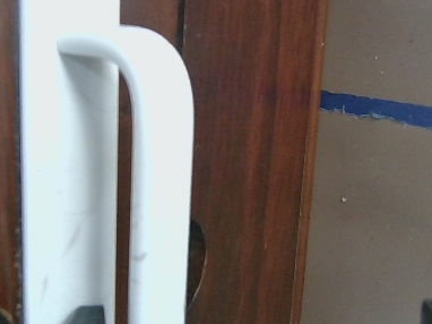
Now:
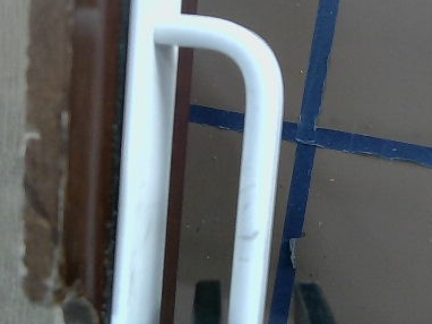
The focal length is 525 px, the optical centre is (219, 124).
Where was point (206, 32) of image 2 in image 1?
moved
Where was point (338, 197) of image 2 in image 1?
out of view
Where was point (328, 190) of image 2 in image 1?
out of view
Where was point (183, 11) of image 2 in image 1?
moved
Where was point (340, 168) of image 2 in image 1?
out of view
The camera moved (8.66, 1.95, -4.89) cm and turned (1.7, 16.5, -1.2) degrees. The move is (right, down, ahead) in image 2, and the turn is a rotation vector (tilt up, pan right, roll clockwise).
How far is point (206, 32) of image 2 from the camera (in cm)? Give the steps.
Match in image 1: it moved, so can't triangulate
Depth ≈ 11.5 cm
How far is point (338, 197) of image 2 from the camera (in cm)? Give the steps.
Match in image 1: out of view, so can't triangulate
Depth ≈ 26.2 cm
